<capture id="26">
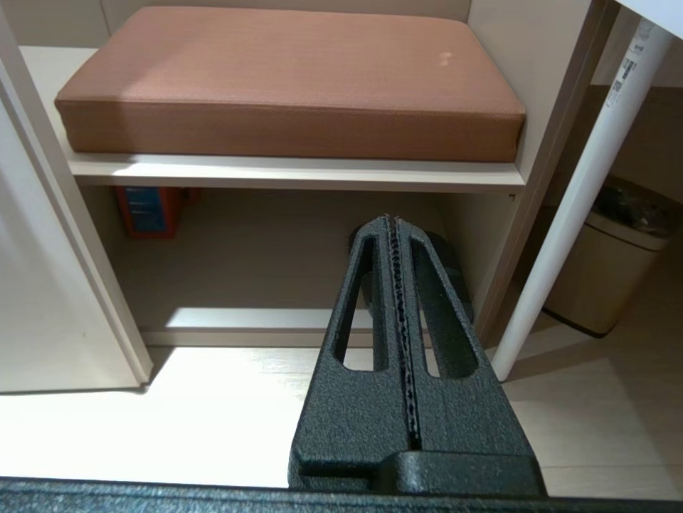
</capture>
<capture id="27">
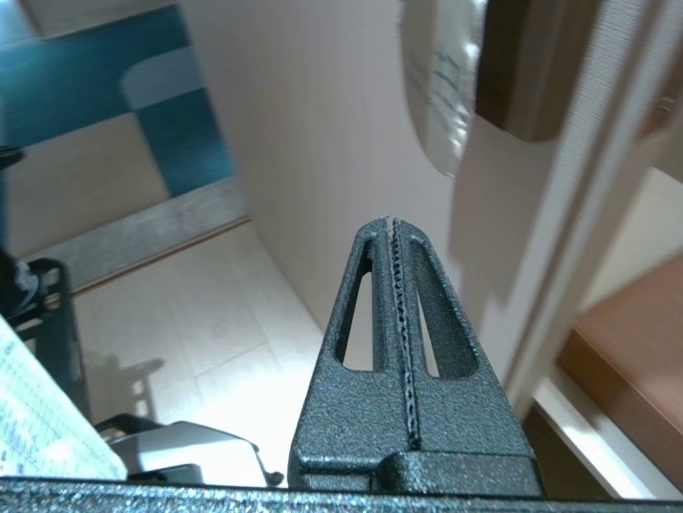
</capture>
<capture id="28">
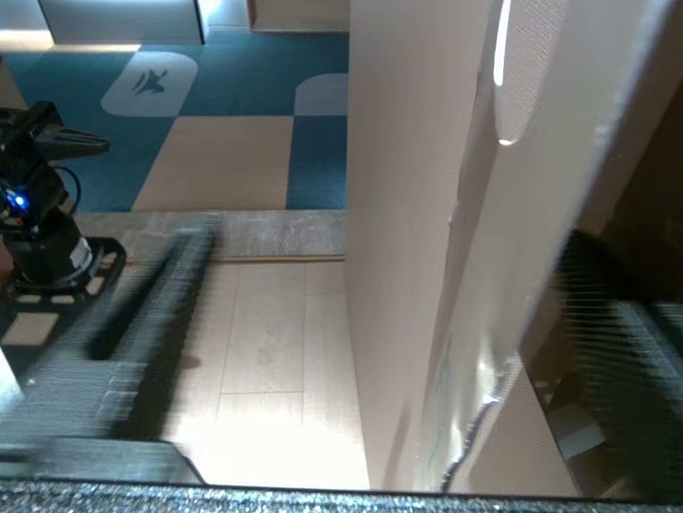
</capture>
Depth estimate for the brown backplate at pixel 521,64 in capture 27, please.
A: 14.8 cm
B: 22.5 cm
B

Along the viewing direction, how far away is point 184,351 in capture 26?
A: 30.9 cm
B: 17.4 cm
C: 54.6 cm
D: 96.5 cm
D

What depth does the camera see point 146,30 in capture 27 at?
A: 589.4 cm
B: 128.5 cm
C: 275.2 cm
C

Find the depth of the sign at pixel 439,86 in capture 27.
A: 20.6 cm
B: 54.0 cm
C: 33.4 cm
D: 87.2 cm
A

